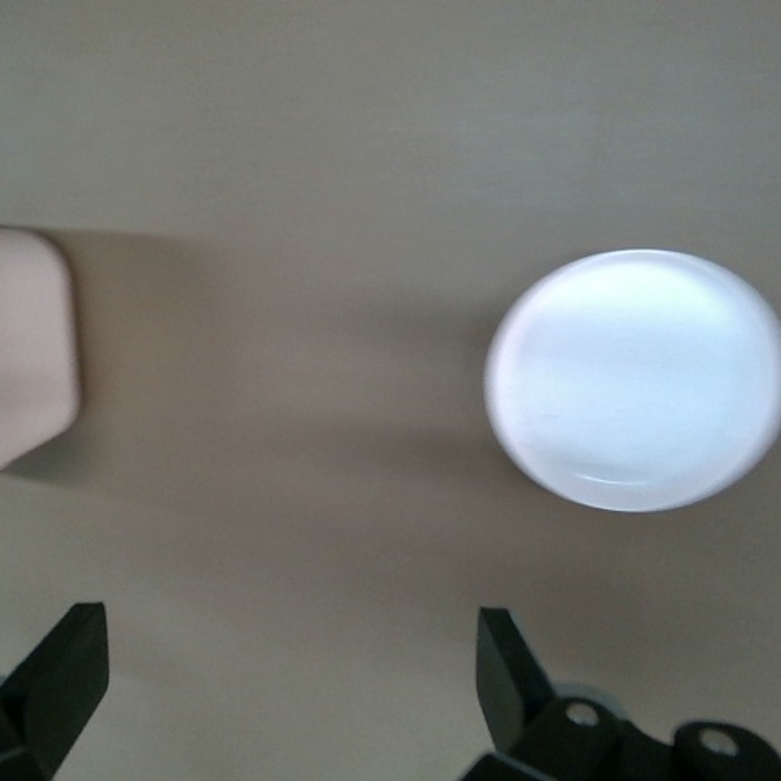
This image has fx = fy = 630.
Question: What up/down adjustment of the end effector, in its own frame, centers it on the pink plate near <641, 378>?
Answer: 3.8 centimetres up

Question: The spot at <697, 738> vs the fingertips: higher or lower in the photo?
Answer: lower

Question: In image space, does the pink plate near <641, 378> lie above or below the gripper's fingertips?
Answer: above

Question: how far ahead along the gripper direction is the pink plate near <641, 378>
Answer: 27.8 centimetres

